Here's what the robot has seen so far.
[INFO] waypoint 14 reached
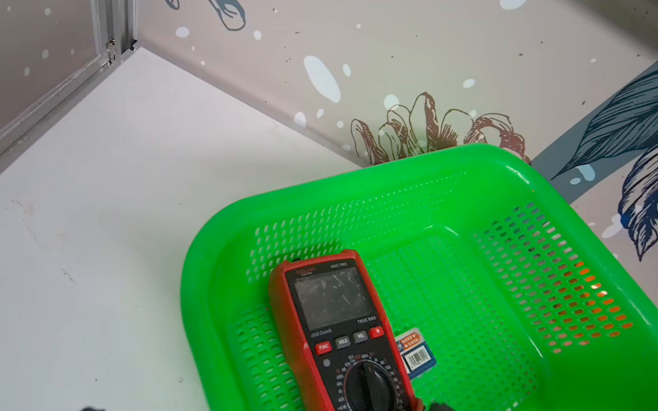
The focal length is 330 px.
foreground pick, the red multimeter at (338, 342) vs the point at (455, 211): red multimeter at (338, 342)
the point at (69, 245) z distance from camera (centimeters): 24
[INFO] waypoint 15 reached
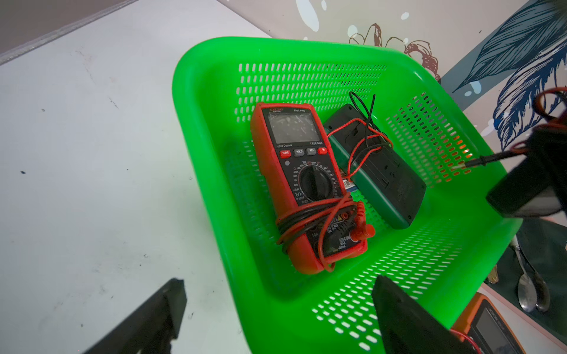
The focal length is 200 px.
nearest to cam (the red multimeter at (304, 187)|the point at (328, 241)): point at (328, 241)
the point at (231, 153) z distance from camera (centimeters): 24
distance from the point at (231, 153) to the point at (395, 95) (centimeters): 29
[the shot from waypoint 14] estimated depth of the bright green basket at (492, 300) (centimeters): 40
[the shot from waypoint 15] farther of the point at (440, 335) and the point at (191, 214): point at (191, 214)
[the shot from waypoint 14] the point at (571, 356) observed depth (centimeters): 36
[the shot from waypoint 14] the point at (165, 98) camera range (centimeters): 37
